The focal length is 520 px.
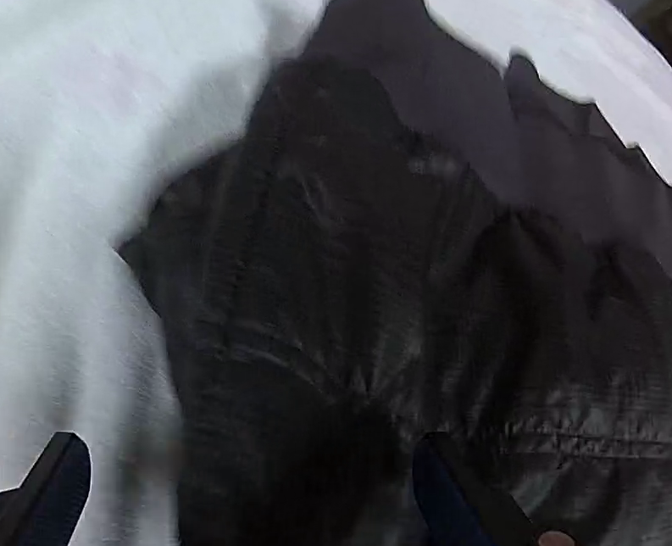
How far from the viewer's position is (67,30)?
0.626 feet

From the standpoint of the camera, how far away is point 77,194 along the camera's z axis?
0.166 meters

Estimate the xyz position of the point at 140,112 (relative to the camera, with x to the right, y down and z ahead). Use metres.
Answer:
(-0.077, -0.066, 0.192)

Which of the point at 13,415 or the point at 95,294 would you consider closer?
the point at 13,415

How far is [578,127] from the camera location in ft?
1.056

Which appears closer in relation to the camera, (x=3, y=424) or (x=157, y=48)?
(x=3, y=424)

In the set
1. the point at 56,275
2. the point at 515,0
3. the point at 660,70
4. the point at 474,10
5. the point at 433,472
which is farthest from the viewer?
the point at 660,70

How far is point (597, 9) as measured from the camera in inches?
23.64

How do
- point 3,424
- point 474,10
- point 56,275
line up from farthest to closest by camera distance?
point 474,10 → point 56,275 → point 3,424

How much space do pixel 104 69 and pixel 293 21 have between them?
117 mm

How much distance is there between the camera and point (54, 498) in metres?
0.080

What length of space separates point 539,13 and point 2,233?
1.710 feet

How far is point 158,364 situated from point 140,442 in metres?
0.027

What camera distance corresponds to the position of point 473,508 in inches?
3.34

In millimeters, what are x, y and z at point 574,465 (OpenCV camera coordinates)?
(84, 63, 155)

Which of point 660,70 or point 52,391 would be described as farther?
point 660,70

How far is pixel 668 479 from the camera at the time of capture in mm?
165

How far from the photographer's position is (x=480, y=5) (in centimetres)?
39.7

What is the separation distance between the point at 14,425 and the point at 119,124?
4.73 inches

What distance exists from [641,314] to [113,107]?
23.5cm

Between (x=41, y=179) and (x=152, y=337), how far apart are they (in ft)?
0.234

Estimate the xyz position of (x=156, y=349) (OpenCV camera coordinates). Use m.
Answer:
(-0.058, 0.025, 0.161)

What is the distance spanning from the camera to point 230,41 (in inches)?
9.23
